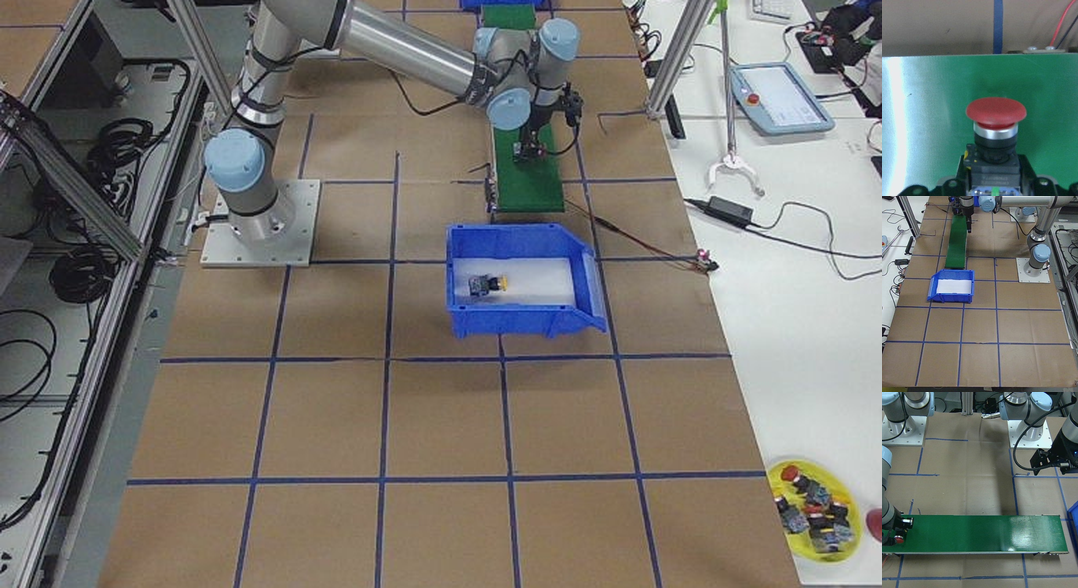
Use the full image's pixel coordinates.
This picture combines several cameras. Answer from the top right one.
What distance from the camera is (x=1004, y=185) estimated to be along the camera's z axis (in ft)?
0.422

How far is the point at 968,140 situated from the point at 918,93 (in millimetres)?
60

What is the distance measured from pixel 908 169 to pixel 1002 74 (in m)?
0.123

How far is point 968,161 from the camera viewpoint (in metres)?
0.135

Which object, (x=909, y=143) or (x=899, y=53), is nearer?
(x=909, y=143)

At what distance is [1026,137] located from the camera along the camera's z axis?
169mm

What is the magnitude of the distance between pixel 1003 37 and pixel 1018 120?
118mm

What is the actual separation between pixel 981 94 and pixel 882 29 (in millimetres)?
144

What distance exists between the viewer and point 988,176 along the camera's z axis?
130 mm

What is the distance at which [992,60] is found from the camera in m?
0.153

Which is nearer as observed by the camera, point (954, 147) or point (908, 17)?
point (954, 147)

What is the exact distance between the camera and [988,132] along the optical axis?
0.129m

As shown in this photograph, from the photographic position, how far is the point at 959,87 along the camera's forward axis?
0.158 m

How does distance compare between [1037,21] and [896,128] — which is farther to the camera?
[1037,21]

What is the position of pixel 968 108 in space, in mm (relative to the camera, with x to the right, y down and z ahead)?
(-8, 8, 137)

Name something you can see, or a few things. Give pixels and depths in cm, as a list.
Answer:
- red button [996,112]: 13.0 cm

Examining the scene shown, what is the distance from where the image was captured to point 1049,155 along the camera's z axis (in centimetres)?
17.2

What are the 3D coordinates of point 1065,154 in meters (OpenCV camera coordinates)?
(0.077, 0.051, 0.172)
